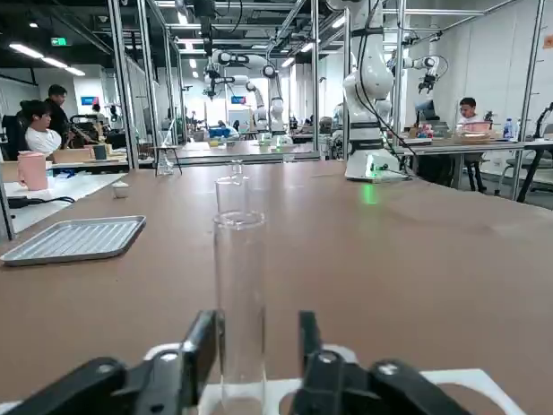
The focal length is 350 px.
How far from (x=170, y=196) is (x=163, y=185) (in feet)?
0.831

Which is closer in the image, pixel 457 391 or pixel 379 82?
pixel 457 391

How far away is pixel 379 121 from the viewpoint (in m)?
1.251

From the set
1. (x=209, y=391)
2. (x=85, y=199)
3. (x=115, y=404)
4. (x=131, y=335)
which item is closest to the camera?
(x=115, y=404)

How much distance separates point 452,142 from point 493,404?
122.78 inches

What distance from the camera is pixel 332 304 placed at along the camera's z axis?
1.360ft

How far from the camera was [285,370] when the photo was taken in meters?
0.305

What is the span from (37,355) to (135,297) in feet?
0.419

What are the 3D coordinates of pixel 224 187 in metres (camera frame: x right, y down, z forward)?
(-0.126, -0.048, 0.848)

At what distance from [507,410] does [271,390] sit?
21.2cm

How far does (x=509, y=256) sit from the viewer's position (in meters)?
0.537

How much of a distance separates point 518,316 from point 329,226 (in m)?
0.393

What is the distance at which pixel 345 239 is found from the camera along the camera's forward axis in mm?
639

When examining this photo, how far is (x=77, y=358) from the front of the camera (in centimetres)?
32.8

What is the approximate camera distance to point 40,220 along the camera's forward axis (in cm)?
85.2

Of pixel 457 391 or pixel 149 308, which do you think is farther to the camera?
pixel 149 308

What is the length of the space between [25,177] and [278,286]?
4.611 feet

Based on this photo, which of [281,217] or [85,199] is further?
[85,199]

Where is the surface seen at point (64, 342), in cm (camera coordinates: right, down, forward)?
(-21.9, 14.0, 35.5)

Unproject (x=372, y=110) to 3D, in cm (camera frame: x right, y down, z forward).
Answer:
(33.8, -34.2, 123.1)

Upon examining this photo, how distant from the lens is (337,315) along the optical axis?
0.389 metres

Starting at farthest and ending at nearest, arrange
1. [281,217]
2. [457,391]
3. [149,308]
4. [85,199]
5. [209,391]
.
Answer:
[85,199] → [281,217] → [149,308] → [457,391] → [209,391]

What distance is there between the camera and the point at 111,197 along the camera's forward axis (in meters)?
1.128
